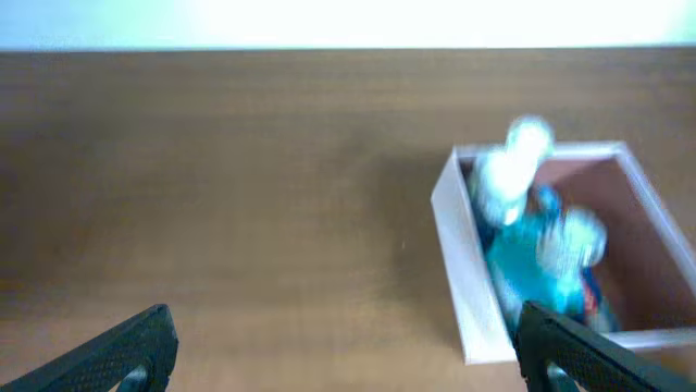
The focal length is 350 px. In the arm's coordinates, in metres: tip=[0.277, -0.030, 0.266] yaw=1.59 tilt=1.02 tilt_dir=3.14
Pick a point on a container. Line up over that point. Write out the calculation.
Container: at (593, 172)
Where the gripper would land: (334, 391)
Gap right in the picture ≈ 0.292 m
Gap up in the picture ≈ 0.222 m
Picture right, in the arm's axes = (cos(yaw), sin(yaw)) = (cos(1.59), sin(1.59)) = (-0.019, 1.000)
Picture up, in the arm's axes = (-sin(yaw), cos(yaw)) = (-1.000, -0.019)
Move = gap right * picture right + gap up * picture up = 0.292 * (-0.019, 1.000) + 0.222 * (-1.000, -0.019) = (-0.228, 0.288) m
Target = tip + move = (0.277, -0.030) + (-0.228, 0.288) = (0.049, 0.258) m
Distance to move = sqrt((-0.228)^2 + 0.288^2) = 0.367 m
Already lined up (within 0.02 m)? 0.367 >= 0.02, so no
